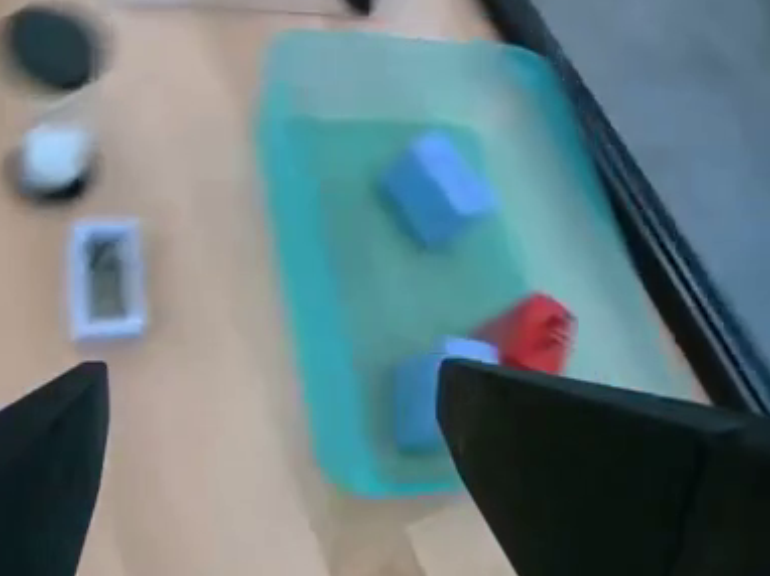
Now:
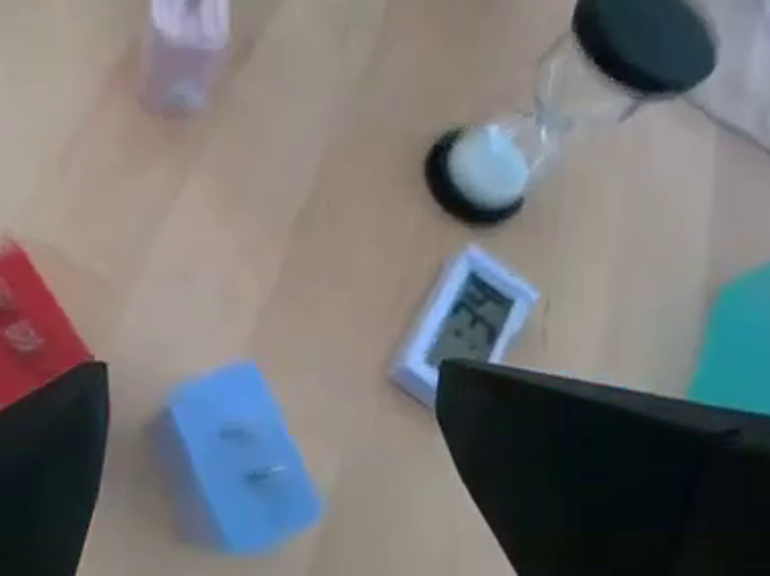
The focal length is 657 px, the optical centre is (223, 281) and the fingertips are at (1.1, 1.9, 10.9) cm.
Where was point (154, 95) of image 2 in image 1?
out of view
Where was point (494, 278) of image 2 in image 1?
[106, 232]
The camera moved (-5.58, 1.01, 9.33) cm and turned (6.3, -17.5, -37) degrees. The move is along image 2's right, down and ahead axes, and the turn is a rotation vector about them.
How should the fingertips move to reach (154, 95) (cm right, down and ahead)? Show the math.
Match in image 1: out of view, so can't triangulate
Depth by eye ≈ 25.9 cm
Right of the camera = (x − centre x) × depth ÷ focal length = (154 − 223) × 25.9 ÷ 657 = -2.7 cm
Down from the camera = (y − centre y) × depth ÷ focal length = (95 − 281) × 25.9 ÷ 657 = -7.3 cm
Offset = (right, down, depth) − fingertips = (-2.7, -7.3, 25.9) − (1.1, 1.9, 10.9) = (-3.8, -9.2, 15.0) cm
Between the fingers? no
